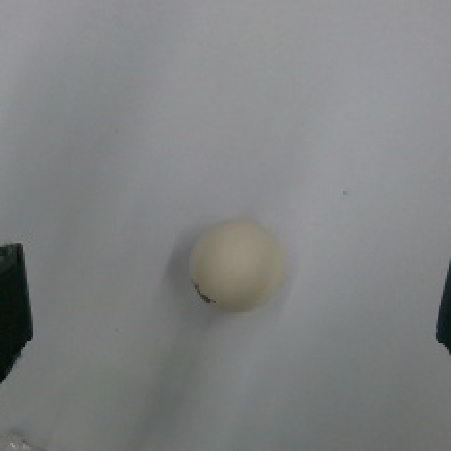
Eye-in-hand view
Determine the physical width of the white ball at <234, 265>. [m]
0.04 m
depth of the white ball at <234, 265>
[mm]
168 mm
